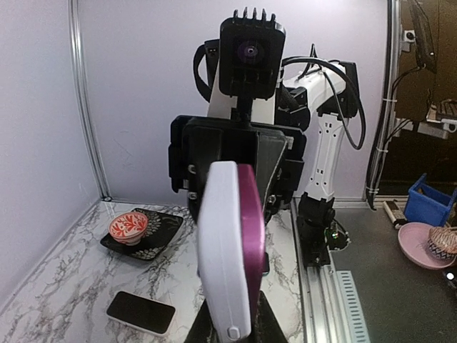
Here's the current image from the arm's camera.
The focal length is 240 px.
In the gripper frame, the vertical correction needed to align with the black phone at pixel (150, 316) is 33.9 cm down.
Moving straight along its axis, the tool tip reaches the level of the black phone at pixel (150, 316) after 19.3 cm.
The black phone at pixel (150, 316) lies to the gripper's left.
